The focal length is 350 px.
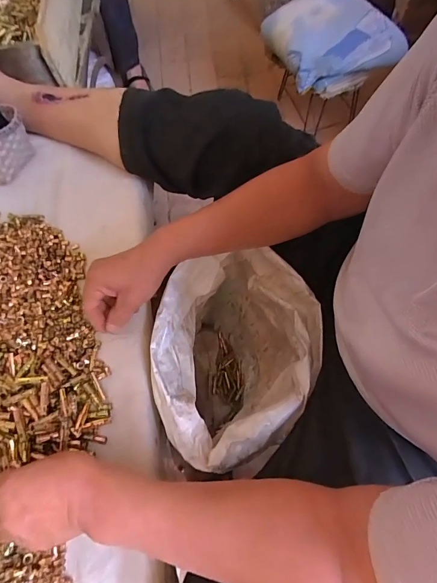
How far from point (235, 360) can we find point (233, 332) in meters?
0.072

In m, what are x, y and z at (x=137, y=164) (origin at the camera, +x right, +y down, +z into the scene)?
(-0.128, -0.200, 0.551)

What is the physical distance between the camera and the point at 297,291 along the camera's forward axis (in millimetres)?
565

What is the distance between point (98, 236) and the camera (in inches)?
22.40

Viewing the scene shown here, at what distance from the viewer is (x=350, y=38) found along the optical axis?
1.083 meters

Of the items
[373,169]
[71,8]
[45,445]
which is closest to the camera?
[373,169]

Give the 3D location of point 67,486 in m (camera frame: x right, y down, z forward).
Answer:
(-0.146, 0.187, 0.344)

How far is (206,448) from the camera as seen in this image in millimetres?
432

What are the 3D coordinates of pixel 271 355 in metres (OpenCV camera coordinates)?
(0.108, 0.130, 0.724)

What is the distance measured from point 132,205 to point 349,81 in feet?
3.140

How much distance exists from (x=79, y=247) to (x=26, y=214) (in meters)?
0.123

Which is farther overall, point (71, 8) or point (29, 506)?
point (71, 8)

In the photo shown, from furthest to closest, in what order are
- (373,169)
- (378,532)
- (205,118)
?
(205,118) > (373,169) > (378,532)

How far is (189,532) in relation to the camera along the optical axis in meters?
0.313

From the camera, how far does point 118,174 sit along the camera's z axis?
23.48 inches

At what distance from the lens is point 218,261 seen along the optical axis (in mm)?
542

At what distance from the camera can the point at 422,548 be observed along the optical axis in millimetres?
234

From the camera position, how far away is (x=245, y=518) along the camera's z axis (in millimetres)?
317

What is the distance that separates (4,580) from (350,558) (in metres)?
0.372

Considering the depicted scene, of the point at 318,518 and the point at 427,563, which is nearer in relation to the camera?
the point at 427,563

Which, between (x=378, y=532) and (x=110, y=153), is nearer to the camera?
(x=378, y=532)

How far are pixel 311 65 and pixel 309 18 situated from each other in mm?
193

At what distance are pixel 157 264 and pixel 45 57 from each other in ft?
2.194
